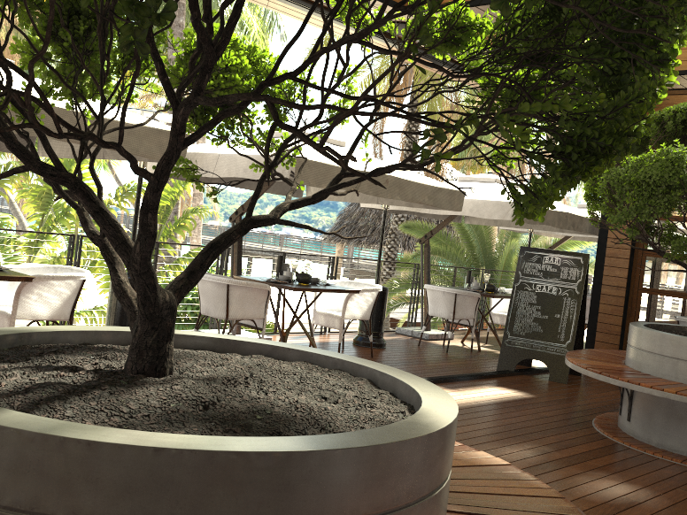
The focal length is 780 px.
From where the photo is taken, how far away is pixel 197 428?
184 centimetres

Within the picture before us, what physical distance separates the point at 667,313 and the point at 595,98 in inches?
319

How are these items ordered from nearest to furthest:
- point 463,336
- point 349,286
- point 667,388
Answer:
1. point 667,388
2. point 349,286
3. point 463,336

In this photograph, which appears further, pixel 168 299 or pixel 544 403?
pixel 544 403

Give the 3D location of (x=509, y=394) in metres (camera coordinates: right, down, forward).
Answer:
(1.54, 1.27, 7.29)

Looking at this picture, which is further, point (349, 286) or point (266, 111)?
point (349, 286)

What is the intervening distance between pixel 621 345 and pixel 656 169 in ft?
16.1

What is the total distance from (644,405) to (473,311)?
404 centimetres

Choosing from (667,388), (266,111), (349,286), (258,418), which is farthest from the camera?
(349,286)

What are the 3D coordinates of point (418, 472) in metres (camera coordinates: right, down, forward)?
(0.18, 0.52, 1.91)

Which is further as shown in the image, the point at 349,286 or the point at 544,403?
the point at 349,286

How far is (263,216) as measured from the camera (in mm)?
2569

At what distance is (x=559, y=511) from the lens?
8.06ft

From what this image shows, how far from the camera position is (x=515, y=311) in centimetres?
869

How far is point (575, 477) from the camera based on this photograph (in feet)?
15.7

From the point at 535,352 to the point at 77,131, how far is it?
747 cm

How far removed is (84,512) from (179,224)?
41.8 feet

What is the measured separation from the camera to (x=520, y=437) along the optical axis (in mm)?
5636

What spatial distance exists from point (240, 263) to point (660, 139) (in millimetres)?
4430

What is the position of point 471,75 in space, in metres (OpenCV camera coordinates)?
(0.33, -0.47, 2.00)

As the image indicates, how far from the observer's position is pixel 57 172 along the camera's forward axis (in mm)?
2241

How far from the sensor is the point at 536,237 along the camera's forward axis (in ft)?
57.3

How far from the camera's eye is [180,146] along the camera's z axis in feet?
6.14
